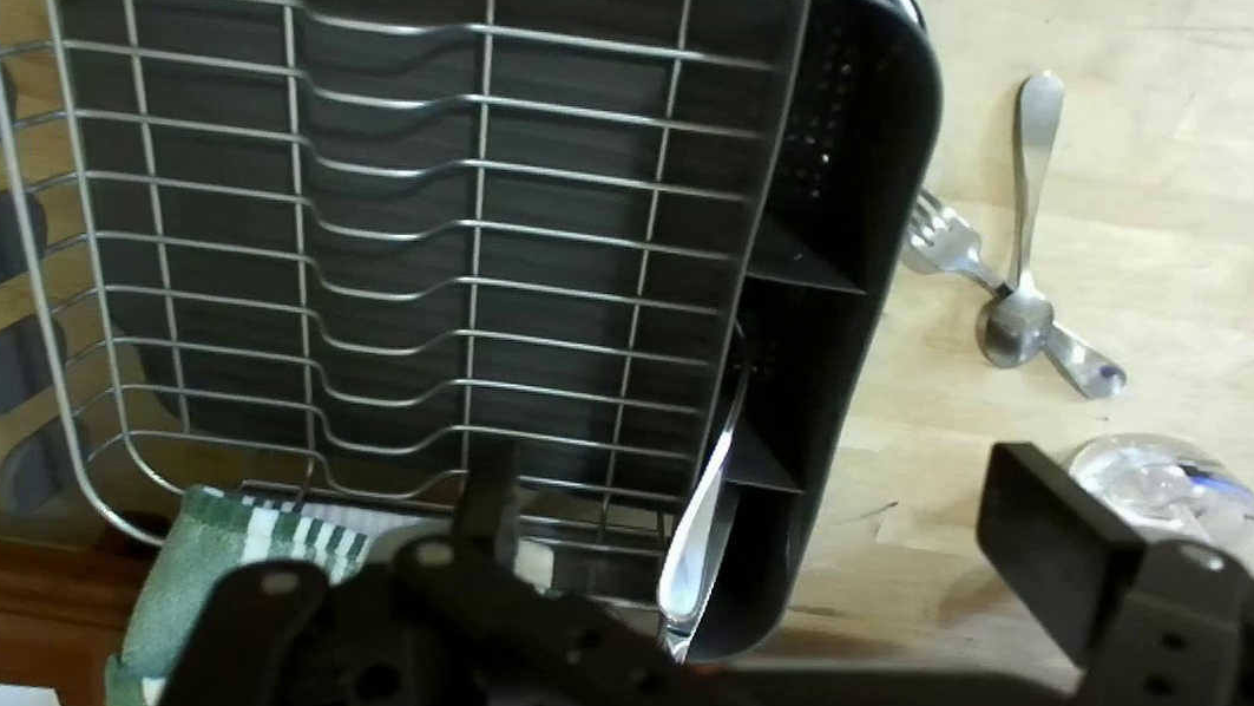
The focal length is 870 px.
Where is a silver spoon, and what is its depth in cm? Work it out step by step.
Position in the image: (1015, 322)
Endpoints: (1006, 367), (1059, 79)
Apparent size = sqrt((1059 - 1006)**2 + (367 - 79)**2) = 293 px
Actual size ~ 15.8 cm
Depth = focal length * actual size / apparent size = 870 * 15.8 / 293 = 46.9 cm
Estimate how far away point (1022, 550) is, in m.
0.144
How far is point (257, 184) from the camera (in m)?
0.426
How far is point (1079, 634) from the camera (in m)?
0.129
